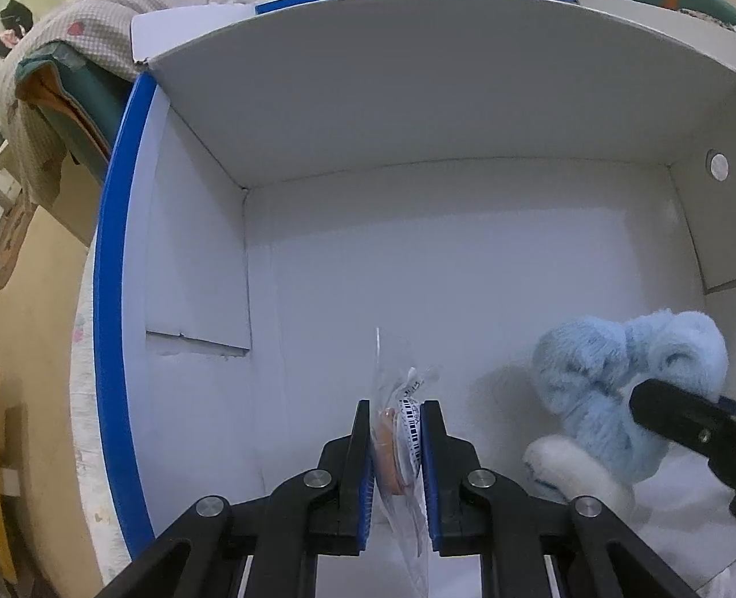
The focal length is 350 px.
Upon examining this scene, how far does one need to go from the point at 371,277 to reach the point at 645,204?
0.206 metres

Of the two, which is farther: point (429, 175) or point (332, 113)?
point (429, 175)

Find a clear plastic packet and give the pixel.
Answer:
(402, 432)

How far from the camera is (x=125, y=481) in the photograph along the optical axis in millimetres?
79

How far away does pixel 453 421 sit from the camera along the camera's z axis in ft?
0.588

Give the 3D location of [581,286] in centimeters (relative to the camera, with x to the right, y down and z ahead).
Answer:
(13.0, -0.9, 18.7)

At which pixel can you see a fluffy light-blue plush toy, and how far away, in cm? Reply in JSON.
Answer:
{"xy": [602, 381], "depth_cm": 13.8}

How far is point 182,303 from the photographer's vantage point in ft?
0.444

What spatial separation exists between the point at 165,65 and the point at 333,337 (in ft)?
0.542

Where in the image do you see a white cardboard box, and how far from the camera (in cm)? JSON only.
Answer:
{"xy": [402, 111], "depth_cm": 16.6}

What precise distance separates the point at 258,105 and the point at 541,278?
0.182m

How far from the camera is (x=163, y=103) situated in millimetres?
120

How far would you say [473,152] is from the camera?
0.665ft

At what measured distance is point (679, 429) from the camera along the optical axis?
8.0cm

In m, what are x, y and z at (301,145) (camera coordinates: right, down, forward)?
(-0.039, -0.087, 0.185)

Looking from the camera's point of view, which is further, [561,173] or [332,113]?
[561,173]

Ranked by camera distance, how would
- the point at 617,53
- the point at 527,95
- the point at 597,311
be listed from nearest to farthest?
the point at 617,53 < the point at 527,95 < the point at 597,311

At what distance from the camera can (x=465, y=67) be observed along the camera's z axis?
0.134 metres

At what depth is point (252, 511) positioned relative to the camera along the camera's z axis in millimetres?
71

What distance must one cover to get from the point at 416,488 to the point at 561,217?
184 millimetres
